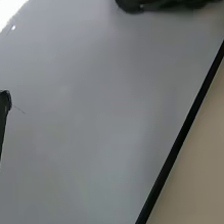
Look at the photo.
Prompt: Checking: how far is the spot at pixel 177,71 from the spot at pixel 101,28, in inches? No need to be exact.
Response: Approximately 2 in.

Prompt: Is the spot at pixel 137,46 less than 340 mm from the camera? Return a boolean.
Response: True

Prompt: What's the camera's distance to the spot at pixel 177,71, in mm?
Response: Approximately 214 mm.

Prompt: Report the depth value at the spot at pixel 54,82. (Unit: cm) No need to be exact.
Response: Approximately 18 cm.

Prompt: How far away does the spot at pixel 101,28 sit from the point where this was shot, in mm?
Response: Approximately 197 mm.

